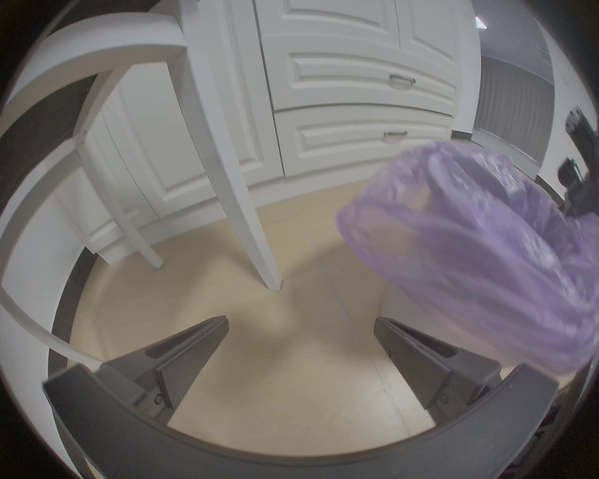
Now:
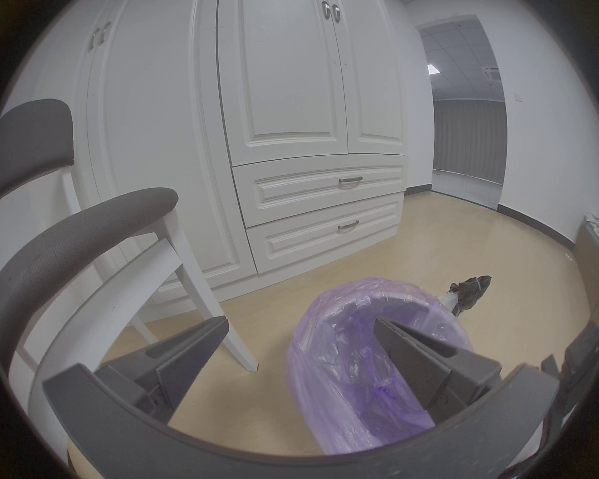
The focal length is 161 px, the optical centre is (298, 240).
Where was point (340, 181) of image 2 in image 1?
[390, 76]
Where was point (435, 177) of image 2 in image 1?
[474, 131]
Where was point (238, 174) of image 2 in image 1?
[268, 44]
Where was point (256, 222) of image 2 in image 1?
[288, 105]
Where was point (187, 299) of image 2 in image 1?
[199, 207]
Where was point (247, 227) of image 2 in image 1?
[275, 110]
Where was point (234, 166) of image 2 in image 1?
[263, 36]
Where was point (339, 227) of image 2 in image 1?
[384, 134]
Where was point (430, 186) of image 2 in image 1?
[470, 136]
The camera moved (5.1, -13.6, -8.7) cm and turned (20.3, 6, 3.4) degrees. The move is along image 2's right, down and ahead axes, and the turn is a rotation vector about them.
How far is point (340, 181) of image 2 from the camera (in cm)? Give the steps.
Match in image 1: (390, 76)
Lens distortion: too large to triangulate
Depth by eye ~ 54.7 cm
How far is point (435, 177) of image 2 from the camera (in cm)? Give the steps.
Match in image 1: (474, 131)
Lens distortion: too large to triangulate
Depth by eye ~ 199.8 cm
